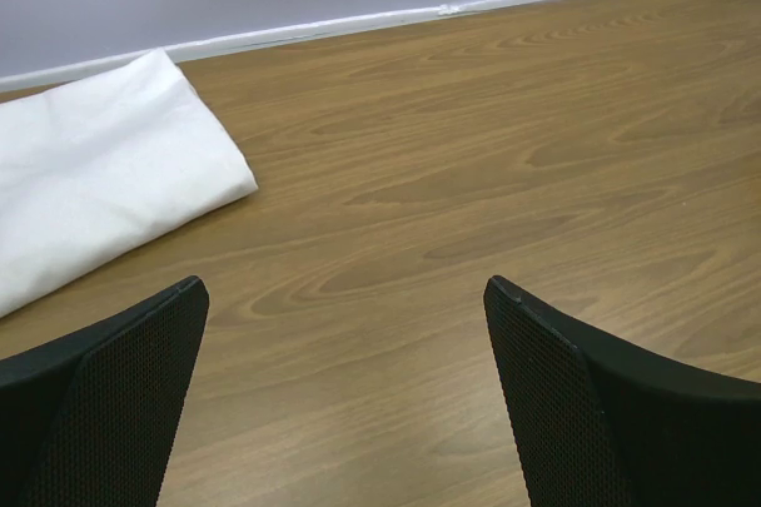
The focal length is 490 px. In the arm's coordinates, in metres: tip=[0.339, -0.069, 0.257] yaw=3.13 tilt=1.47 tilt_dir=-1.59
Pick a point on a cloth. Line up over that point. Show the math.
Cloth: at (86, 169)
Spot straight below the gripper: (339, 441)
Gap right in the picture ≈ -0.217 m
Gap up in the picture ≈ 0.200 m
Picture right, in the arm's axes = (cos(yaw), sin(yaw)) = (cos(3.13), sin(3.13)) = (-1.000, 0.012)
Picture up, in the arm's axes = (-sin(yaw), cos(yaw)) = (-0.012, -1.000)
Move = gap right * picture right + gap up * picture up = -0.217 * (-1.000, 0.012) + 0.200 * (-0.012, -1.000) = (0.215, -0.203) m
Goal = tip + move = (0.339, -0.069) + (0.215, -0.203) = (0.554, -0.272) m
Distance to move = sqrt(0.215^2 + (-0.203)^2) = 0.296 m
Lined up already (within 0.02 m)? 0.296 >= 0.02, so no
